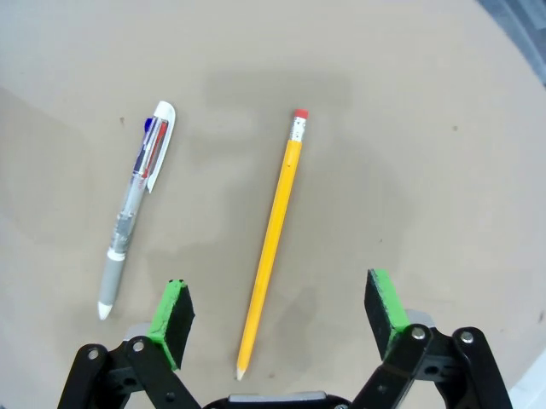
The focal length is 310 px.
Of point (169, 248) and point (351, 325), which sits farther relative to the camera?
point (351, 325)

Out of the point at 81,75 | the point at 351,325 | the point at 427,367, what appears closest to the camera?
the point at 427,367

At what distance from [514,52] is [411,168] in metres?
0.131

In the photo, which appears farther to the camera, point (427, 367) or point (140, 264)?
point (140, 264)

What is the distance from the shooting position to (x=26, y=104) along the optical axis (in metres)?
0.142

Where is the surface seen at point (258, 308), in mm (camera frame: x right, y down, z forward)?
(-10, 59, 181)

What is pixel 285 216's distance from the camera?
17.2 centimetres

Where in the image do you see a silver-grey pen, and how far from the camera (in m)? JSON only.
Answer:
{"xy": [136, 206], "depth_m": 0.162}

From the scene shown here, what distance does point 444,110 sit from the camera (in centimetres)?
16.2

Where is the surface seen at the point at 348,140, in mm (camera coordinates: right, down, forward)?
(41, -39, 164)

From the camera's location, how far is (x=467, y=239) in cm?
18.5

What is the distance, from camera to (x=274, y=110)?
15.7 centimetres

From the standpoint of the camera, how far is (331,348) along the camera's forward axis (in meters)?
0.198

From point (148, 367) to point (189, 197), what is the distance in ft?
0.336

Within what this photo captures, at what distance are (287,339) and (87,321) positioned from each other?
0.141m

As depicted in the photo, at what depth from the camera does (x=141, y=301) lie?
7.06 inches

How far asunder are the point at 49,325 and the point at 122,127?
0.162 metres

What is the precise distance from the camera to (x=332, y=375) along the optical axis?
20.5 centimetres

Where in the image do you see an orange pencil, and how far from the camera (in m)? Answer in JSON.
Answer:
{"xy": [273, 240], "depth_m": 0.170}
